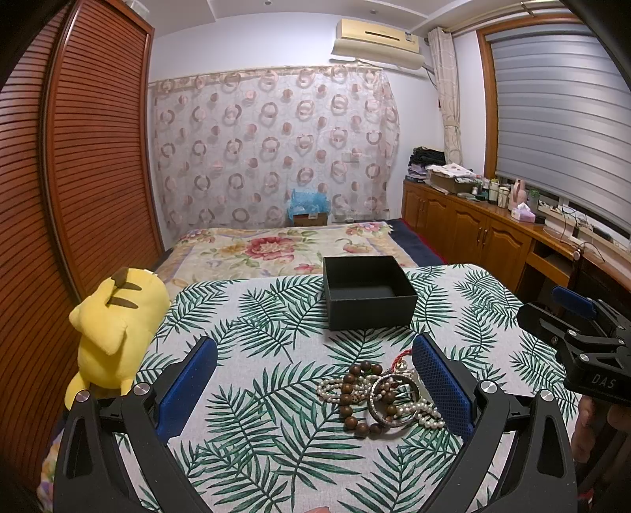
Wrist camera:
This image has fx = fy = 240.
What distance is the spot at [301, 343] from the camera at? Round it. about 32 cm
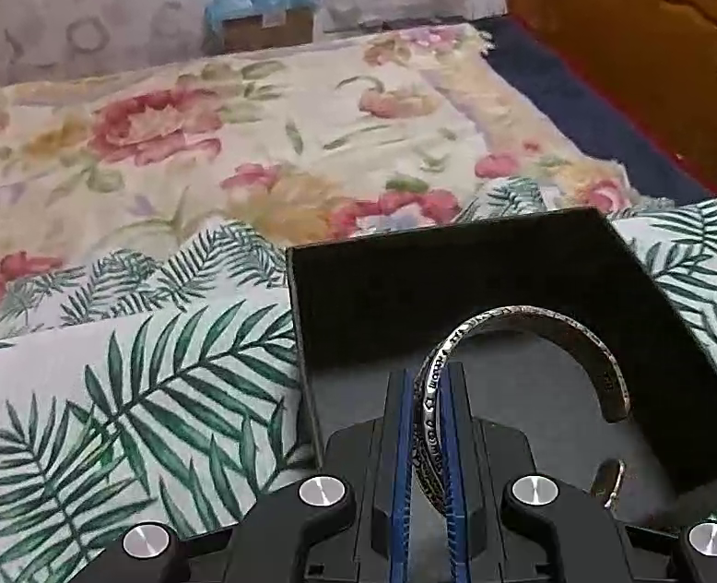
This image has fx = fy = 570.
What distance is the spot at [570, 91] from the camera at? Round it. about 105 cm
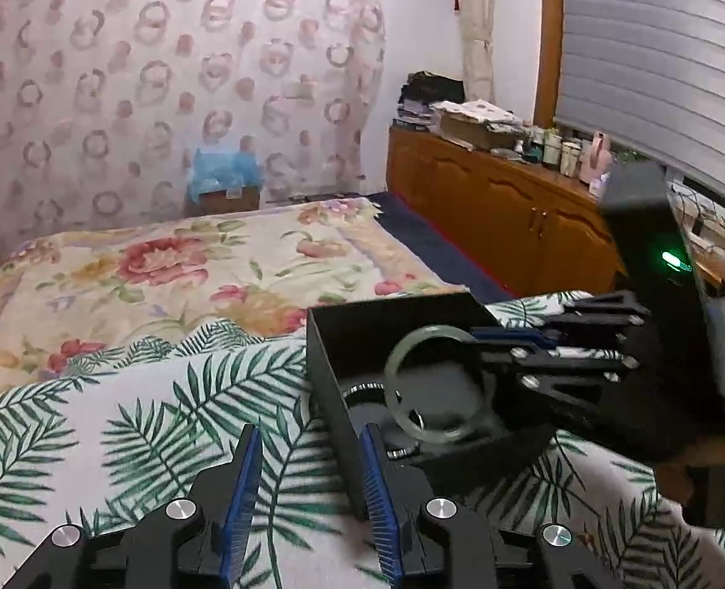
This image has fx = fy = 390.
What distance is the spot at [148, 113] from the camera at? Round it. about 154 cm
